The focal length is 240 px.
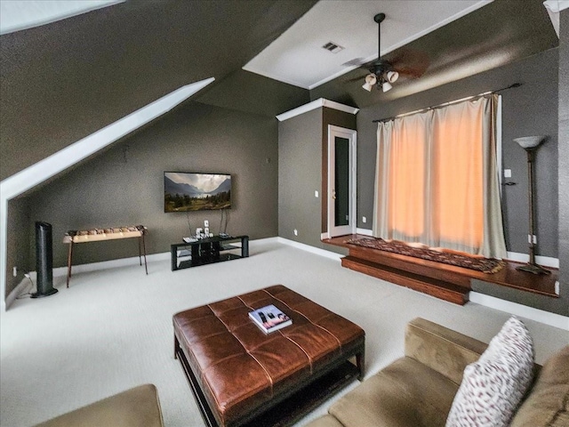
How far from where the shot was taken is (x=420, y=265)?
3.37 metres

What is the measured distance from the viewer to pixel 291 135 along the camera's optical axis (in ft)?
19.0

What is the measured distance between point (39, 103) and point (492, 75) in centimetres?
529

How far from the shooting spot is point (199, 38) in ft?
6.60

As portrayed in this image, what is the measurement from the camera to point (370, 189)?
5.33 meters

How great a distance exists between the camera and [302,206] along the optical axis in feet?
18.1

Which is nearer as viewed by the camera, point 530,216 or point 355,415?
point 355,415

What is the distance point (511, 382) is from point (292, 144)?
551 cm

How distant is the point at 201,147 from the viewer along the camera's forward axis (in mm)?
5098

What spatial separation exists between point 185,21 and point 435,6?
296 centimetres

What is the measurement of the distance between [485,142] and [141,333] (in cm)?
507

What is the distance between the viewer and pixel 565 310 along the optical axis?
2.29 meters

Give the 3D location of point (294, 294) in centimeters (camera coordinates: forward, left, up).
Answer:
(216, -9, -74)

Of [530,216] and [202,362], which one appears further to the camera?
[530,216]

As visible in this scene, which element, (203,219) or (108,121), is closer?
(108,121)

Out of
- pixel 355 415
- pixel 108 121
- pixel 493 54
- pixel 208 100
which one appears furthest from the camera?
pixel 208 100

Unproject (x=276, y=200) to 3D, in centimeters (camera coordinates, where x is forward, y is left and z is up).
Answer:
(626, 22, 34)

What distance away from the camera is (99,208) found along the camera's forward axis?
416 centimetres

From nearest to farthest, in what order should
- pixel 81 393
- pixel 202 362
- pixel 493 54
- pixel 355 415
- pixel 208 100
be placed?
pixel 355 415
pixel 202 362
pixel 81 393
pixel 493 54
pixel 208 100

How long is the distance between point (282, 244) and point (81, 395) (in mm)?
4678

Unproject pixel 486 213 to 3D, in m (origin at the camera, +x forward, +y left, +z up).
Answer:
(3.57, -3.03, -0.01)

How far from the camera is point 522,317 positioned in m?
2.57

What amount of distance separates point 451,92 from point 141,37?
4.59 metres
